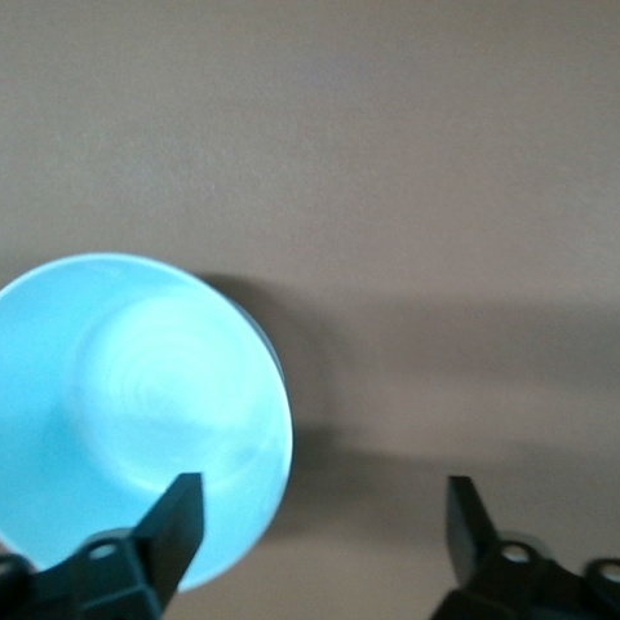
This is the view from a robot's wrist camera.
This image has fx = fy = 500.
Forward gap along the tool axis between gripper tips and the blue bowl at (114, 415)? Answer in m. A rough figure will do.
Close to 0.05 metres.
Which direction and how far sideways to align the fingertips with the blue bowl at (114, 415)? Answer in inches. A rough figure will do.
4 inches left.
